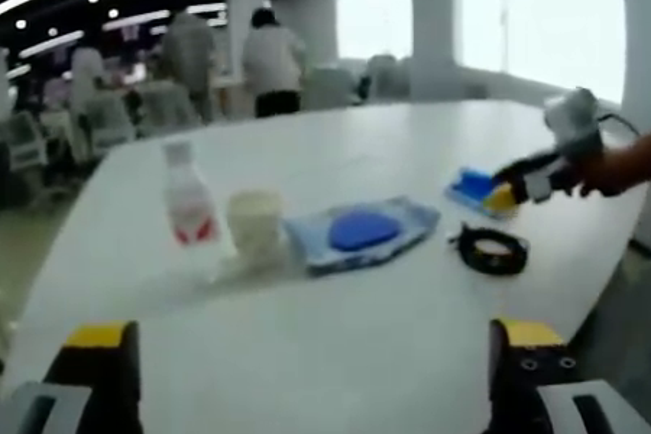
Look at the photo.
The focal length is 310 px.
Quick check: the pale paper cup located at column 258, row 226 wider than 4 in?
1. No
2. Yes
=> 1. No
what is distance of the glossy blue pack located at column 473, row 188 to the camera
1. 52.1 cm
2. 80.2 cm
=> 1. 52.1 cm
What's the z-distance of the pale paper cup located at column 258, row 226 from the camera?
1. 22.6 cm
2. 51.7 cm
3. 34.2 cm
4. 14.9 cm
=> 3. 34.2 cm
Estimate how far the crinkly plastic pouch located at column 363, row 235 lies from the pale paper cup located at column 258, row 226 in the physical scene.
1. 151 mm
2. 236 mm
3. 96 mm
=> 1. 151 mm
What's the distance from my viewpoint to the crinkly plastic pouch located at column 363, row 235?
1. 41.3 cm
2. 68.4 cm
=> 1. 41.3 cm
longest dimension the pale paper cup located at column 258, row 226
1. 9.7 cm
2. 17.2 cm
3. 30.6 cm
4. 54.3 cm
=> 1. 9.7 cm
